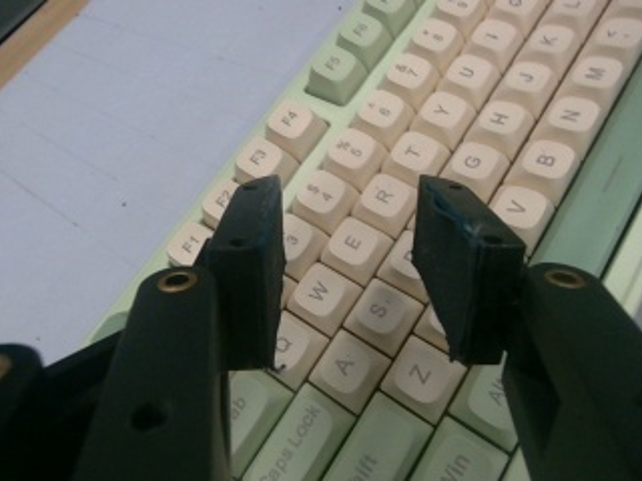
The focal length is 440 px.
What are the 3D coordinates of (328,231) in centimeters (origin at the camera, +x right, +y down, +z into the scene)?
(0.2, -0.3, 14.3)

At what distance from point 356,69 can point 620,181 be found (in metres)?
0.096

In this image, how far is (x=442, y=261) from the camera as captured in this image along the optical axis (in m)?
0.092

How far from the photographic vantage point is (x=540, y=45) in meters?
0.151

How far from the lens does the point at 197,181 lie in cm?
21.1

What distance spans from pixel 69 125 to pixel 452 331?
26.2cm

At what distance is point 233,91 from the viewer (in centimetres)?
23.3

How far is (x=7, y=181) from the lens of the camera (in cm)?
25.3

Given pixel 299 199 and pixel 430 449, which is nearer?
pixel 430 449

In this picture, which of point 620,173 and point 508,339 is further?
point 620,173

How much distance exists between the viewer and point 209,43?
0.846 ft

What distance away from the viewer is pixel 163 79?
0.835 feet

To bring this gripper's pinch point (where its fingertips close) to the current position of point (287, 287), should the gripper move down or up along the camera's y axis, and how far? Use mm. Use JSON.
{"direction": "down", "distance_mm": 19}

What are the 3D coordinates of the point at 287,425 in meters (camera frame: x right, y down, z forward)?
(-0.009, 0.050, 0.118)

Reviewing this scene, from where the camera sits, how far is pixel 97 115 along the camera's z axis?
258 mm

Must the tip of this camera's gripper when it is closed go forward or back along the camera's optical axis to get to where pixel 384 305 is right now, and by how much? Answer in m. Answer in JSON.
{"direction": "forward", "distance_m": 0.018}

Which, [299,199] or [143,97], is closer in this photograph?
[299,199]

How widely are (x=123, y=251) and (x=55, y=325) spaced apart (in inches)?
1.71

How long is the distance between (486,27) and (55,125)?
0.246m

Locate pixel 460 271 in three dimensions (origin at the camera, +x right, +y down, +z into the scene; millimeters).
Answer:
(27, 6, 83)

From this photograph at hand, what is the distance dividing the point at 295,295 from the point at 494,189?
0.233ft

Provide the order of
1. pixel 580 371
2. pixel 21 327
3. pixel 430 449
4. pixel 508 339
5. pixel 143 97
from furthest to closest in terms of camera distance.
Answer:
pixel 143 97, pixel 21 327, pixel 430 449, pixel 508 339, pixel 580 371

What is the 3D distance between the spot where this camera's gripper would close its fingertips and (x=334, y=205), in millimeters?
35

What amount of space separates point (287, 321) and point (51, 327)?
130 mm

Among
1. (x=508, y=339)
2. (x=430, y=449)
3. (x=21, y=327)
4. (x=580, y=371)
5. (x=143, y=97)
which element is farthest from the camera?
(x=143, y=97)

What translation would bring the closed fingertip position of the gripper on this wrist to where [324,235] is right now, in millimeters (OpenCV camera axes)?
(-5, 3, 34)

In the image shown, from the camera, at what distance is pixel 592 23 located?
0.502 ft
